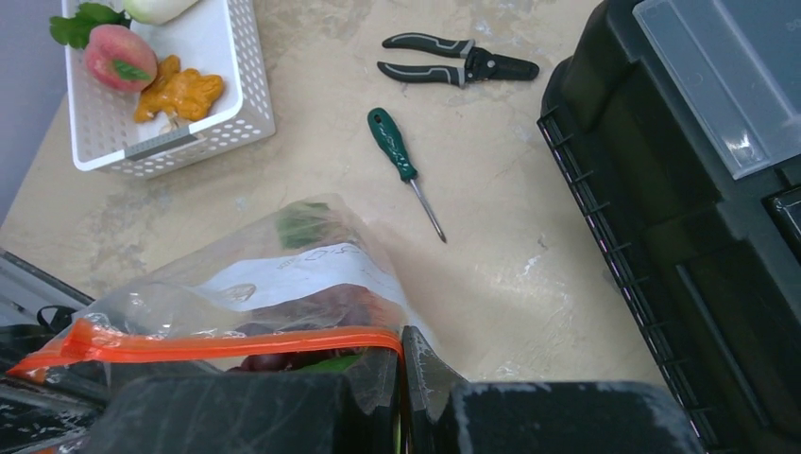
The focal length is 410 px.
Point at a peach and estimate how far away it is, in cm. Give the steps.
Location: (121, 61)
Edges: (108, 85), (133, 33)
Apparent size = √((133 − 108)² + (85 − 33)²) = 58 px
Physical size ≈ 6.7 cm
Distance from the camera = focal length × physical size ÷ apparent size = 410 × 6.7 ÷ 58 = 47.4 cm
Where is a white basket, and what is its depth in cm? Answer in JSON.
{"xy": [210, 37], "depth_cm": 52.7}
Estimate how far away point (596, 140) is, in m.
0.278
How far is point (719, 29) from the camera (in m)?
0.200
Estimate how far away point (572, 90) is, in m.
0.277
